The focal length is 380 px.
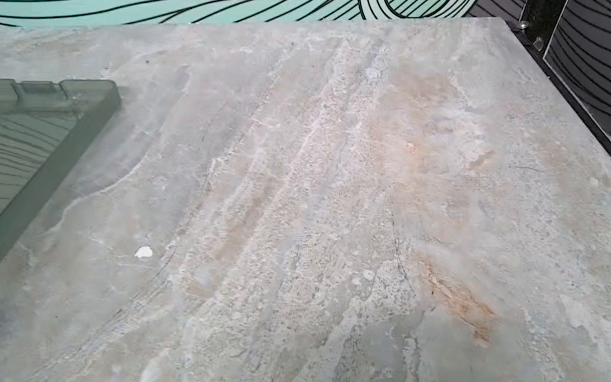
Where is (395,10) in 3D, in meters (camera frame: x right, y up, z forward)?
(0.102, 0.186, 0.419)

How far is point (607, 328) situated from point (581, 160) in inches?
4.97

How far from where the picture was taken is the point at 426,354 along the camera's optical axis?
170mm

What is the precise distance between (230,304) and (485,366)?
127 mm

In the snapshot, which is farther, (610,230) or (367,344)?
(610,230)

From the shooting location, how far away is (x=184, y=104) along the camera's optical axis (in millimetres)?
310

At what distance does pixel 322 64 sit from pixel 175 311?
0.230 meters

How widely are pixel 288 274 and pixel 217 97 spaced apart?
0.546 feet

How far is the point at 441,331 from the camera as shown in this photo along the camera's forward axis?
0.176 meters

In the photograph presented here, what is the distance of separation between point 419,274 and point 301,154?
0.115 metres

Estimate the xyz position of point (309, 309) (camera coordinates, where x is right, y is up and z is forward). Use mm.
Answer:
(3, -56, 191)

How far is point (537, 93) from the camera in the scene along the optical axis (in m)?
0.302

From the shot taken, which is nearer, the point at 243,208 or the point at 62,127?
the point at 243,208

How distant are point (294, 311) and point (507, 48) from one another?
1.046ft

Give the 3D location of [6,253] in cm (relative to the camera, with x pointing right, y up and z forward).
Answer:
(-15.3, -3.2, 22.7)

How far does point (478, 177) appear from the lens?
9.55 inches

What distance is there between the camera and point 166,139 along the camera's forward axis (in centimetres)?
28.4

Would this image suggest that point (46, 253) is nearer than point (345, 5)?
Yes

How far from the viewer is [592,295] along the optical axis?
18.0cm

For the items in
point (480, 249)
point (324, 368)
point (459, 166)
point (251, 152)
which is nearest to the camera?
point (324, 368)

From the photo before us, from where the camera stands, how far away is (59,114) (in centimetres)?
30.4

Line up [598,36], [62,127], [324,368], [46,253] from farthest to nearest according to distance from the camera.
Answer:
[598,36] → [62,127] → [46,253] → [324,368]

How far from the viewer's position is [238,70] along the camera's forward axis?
339mm
